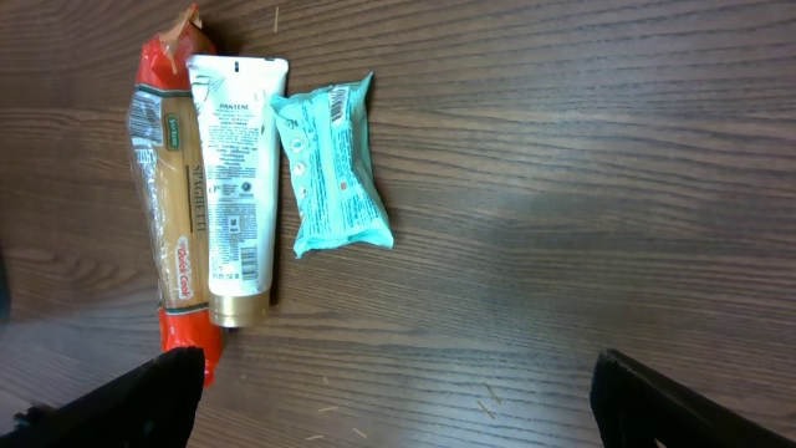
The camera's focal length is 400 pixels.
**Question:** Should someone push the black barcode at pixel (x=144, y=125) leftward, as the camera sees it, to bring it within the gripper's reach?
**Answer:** No

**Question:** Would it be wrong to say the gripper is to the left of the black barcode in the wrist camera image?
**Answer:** Yes

